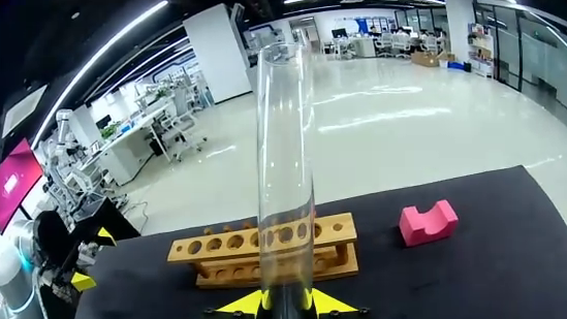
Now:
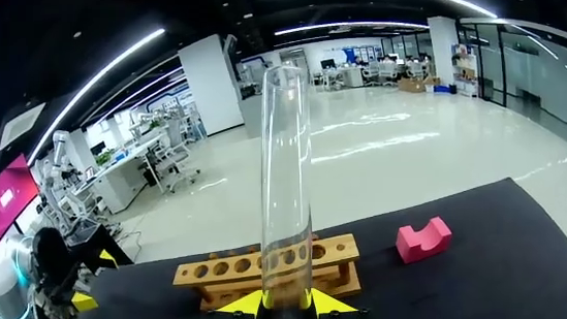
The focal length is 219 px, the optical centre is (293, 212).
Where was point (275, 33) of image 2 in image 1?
[284, 2]
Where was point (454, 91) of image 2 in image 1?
[469, 69]
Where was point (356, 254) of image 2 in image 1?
[354, 236]
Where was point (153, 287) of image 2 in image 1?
[151, 262]
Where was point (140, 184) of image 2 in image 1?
[147, 154]
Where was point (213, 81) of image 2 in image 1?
[220, 49]
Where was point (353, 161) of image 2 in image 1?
[363, 131]
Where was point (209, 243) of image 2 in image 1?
[214, 211]
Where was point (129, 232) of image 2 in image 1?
[136, 203]
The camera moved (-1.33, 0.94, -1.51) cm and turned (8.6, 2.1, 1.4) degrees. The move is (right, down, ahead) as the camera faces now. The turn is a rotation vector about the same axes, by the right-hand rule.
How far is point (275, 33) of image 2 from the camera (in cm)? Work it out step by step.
Same point in image 1: (284, 2)
Lens distortion: too large to triangulate
Depth ≈ 462.6 cm
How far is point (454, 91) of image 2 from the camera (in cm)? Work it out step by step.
Same point in image 1: (469, 69)
Lens distortion: too large to triangulate
Depth ≈ 431.1 cm
